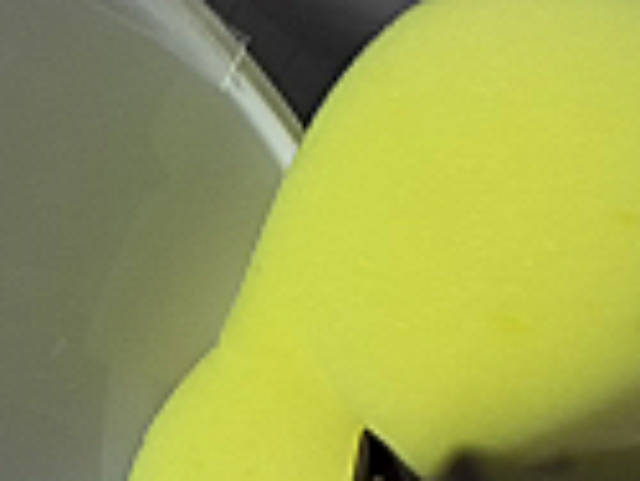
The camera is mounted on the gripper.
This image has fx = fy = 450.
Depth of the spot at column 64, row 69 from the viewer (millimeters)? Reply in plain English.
The z-distance from the camera to the spot at column 64, row 69 is 174 millimeters.

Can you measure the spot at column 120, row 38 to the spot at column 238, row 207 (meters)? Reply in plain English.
The Euclidean distance from the spot at column 120, row 38 to the spot at column 238, row 207 measures 0.088 meters.

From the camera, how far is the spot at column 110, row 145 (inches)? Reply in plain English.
From the lens, the spot at column 110, row 145 is about 7.5 inches away.

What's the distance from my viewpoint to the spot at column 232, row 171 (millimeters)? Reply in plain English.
The spot at column 232, row 171 is at a depth of 219 millimeters.

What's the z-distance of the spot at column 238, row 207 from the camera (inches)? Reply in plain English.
The spot at column 238, row 207 has a depth from the camera of 8.9 inches.

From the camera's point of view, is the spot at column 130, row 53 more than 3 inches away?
yes

